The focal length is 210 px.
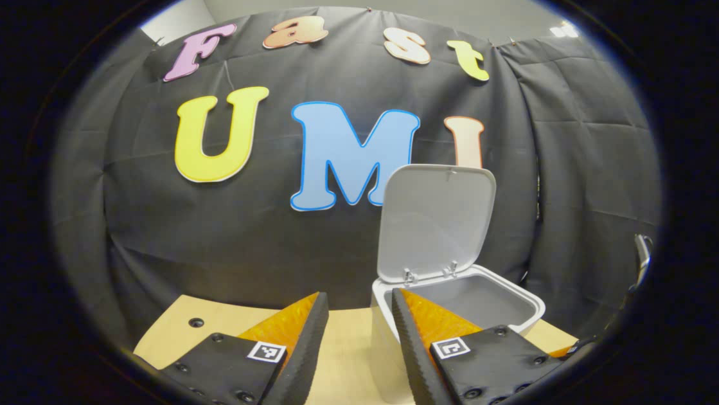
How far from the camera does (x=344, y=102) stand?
1.717 feet

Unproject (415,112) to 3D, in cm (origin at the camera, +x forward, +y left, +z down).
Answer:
(57.2, -17.7, -32.1)

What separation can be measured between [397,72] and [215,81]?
1.986 ft

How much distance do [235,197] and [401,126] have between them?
1.736ft

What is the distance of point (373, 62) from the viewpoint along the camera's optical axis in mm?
531

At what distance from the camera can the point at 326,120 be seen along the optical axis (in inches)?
20.37

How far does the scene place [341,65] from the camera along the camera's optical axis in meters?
0.509

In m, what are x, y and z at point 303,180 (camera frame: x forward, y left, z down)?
(0.526, 0.148, -0.065)

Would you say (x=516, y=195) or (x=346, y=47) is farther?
(x=516, y=195)

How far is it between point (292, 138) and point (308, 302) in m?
0.501

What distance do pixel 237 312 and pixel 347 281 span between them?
41.8 cm

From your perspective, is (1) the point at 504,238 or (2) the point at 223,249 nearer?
(2) the point at 223,249

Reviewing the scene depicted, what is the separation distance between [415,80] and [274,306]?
0.973 meters

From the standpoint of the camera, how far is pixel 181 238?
45.6cm

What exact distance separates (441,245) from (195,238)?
0.654 m

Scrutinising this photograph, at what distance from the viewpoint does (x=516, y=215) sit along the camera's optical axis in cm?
65.6

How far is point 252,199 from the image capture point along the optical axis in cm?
50.4

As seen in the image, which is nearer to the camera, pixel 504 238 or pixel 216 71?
pixel 216 71

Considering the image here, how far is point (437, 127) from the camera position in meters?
0.591

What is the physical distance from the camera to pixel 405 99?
56.1 cm

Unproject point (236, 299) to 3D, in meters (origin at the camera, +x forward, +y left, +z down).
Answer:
(0.517, 0.402, 0.367)
